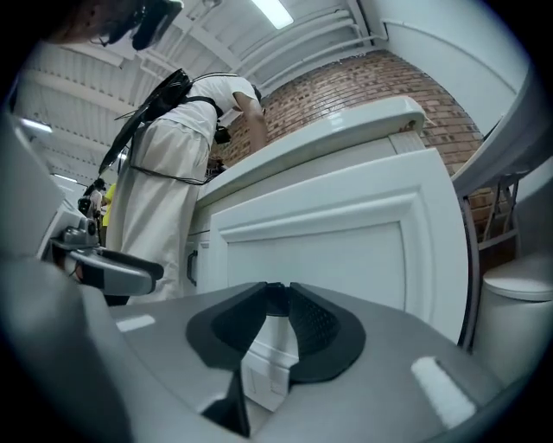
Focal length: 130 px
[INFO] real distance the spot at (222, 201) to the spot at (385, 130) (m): 0.381
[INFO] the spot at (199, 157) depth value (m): 0.391
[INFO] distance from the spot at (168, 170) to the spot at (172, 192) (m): 0.073
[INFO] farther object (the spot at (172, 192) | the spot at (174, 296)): spot at (172, 192)
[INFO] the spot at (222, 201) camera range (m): 0.347
